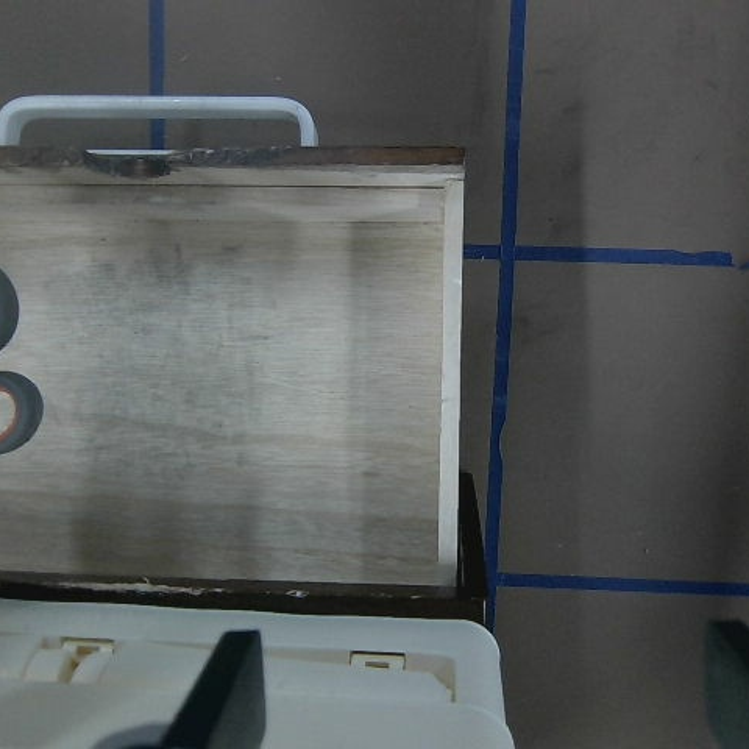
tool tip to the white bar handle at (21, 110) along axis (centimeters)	22
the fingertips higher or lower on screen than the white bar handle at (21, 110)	lower
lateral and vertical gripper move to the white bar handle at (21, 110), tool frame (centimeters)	left: 22, up: 17
